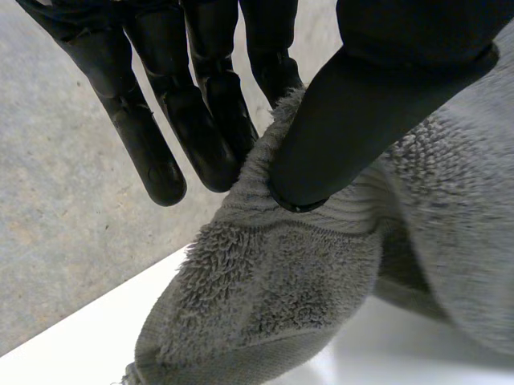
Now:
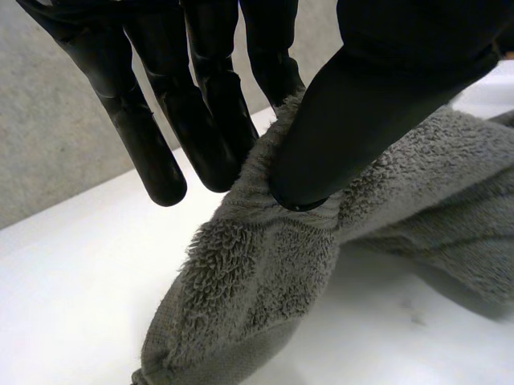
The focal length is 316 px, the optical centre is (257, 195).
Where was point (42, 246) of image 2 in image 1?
[82, 372]
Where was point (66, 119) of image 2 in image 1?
[110, 188]
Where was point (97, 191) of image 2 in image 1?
[150, 276]
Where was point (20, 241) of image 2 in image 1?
[53, 361]
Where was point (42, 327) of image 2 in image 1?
out of view
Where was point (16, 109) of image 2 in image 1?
[52, 182]
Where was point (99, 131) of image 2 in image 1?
[151, 199]
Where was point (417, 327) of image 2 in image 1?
out of view
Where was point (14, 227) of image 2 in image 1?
[47, 334]
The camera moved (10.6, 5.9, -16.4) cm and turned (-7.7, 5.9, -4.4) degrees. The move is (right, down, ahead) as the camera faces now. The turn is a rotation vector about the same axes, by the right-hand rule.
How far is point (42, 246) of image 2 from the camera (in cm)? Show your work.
In image 1: (82, 372)
Lens distortion: small
Without the rotation = (82, 372) rotated by (7.7, -5.9, 4.4) degrees = (38, 314)
Shift in y = 314 - 246 = 68 px
Pixels from centre = 314 - 195 = 119 px
Depth = (focal length · move down - pixels from centre · move ahead) / shift = (316 · 5.9 - 119 · (-16.4)) / 68 = (1864.4 - (-1951.6)) / 68 = 3816 / 68 = 56.1 cm
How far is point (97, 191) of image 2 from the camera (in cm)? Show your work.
In image 1: (150, 276)
Lens distortion: small
Without the rotation = (150, 276) rotated by (7.7, -5.9, 4.4) degrees = (111, 225)
Shift in y = 225 - 191 = 34 px
Pixels from centre = 225 - 195 = 30 px
Depth = (focal length · move down - pixels from centre · move ahead) / shift = (316 · 5.9 - 30 · (-16.4)) / 34 = (1864.4 - (-492)) / 34 = 2356.4 / 34 = 69.3 cm
